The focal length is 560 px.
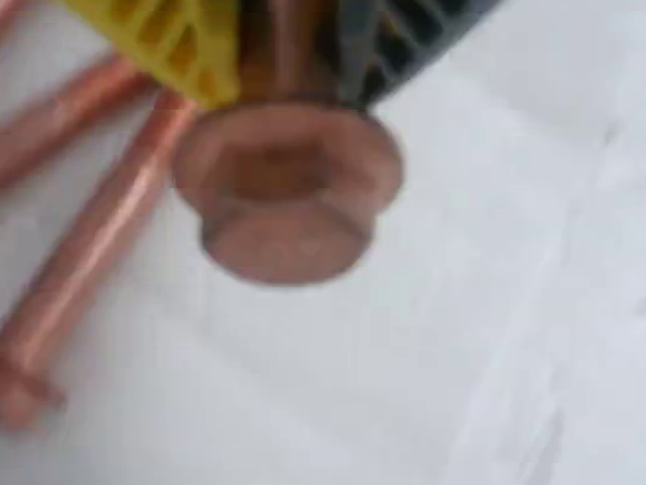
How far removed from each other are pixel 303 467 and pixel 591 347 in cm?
11.7

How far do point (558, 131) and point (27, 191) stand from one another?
7.21 inches

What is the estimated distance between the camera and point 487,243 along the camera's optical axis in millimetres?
202

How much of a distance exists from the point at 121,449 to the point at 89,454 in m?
0.01

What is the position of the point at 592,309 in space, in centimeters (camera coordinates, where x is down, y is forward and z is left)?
(2.4, 20.8, -9.7)

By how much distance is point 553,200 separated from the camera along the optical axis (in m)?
0.20

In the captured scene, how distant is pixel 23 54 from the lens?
17.8 cm

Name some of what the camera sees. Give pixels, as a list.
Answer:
- copper bolt [287, 184]

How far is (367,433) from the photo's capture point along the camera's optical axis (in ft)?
0.72

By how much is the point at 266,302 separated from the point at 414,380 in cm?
6.3

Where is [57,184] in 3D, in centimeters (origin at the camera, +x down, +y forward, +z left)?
(-2.0, 18.8, 9.1)

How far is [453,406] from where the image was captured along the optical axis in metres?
0.22

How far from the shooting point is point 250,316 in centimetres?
20.2

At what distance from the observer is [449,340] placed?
209mm

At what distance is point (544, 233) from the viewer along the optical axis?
0.20 m
